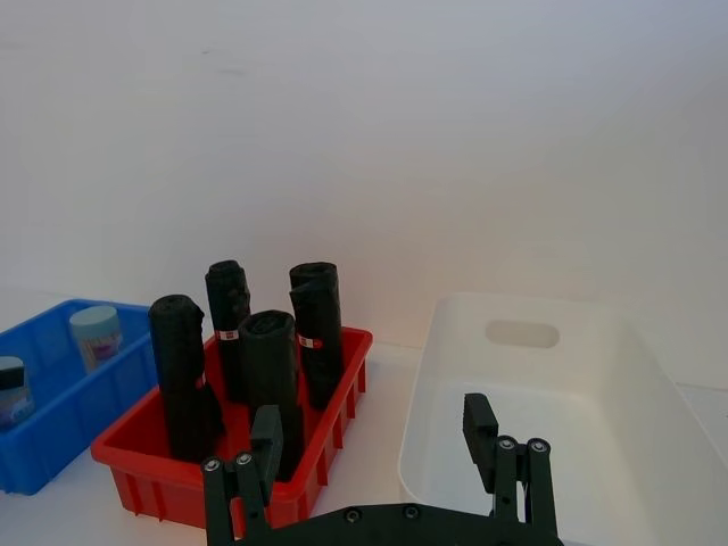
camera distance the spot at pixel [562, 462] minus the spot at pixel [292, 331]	6.7 cm
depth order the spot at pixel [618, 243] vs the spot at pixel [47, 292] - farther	the spot at pixel [47, 292]
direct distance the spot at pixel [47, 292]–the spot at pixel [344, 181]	59.3 cm
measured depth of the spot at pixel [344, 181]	55.6 cm
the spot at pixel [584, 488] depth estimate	38.6 cm
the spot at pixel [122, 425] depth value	37.1 cm
